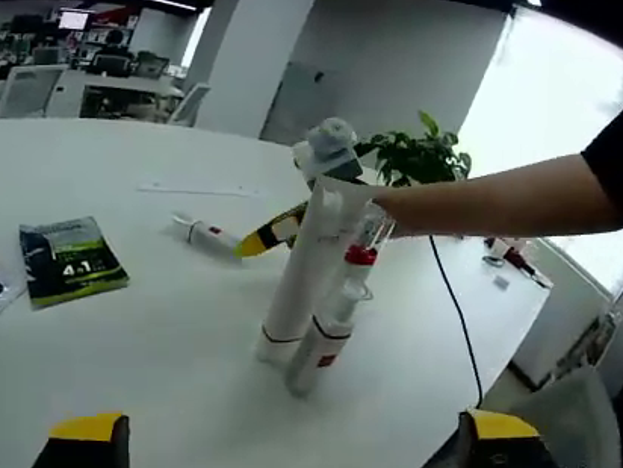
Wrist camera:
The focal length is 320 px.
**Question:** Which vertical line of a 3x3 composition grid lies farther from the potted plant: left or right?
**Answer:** left

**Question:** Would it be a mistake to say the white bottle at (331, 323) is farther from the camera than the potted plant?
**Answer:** yes

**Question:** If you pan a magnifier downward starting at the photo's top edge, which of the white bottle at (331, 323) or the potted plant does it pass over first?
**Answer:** the potted plant

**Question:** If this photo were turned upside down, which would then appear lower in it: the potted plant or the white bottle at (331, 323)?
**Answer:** the potted plant

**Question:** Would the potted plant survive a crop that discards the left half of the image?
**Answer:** yes

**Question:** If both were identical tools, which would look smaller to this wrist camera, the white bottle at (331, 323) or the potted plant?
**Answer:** the potted plant

